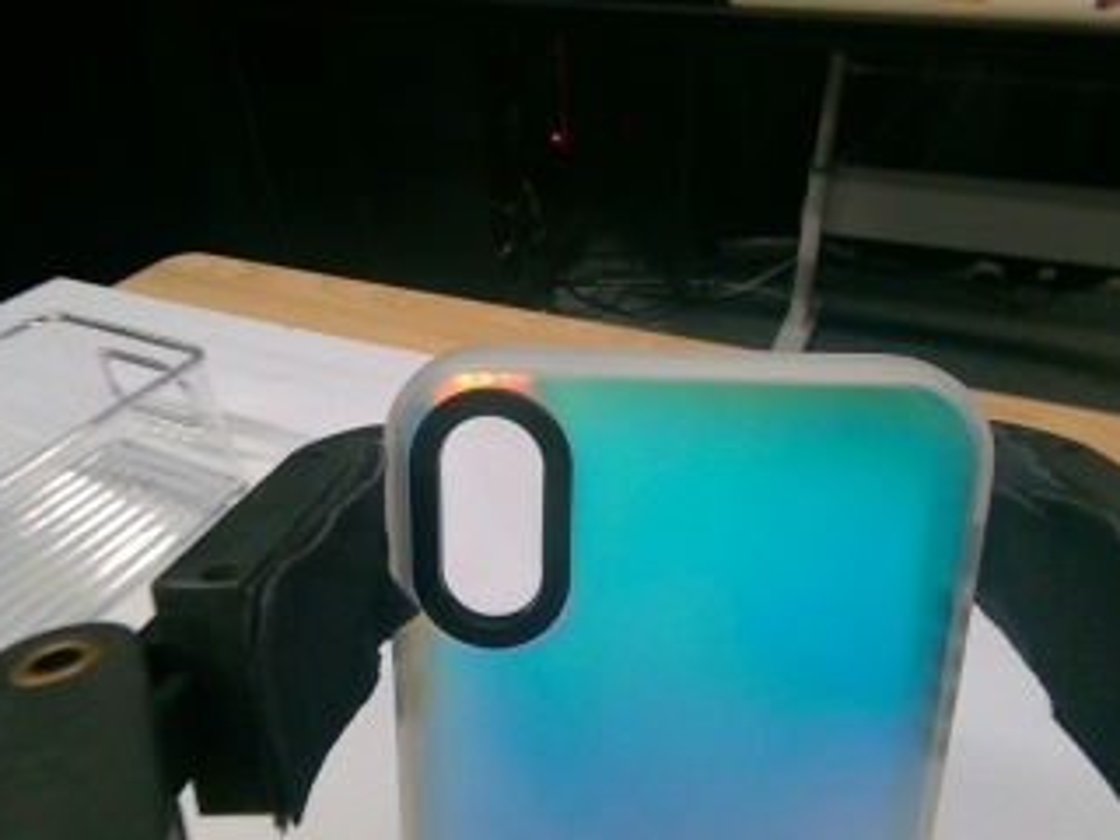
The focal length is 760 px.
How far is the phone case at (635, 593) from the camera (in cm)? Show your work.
True size ≈ 6.5 cm
Opposite edges: (411, 593), (971, 593)
Size in the image = 971 - 411 = 560 px
Depth = focal length * true size / size in the image = 760 * 6.5 / 560 = 8.8 cm
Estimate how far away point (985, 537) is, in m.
0.089
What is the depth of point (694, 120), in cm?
167.1
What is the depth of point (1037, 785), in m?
0.237
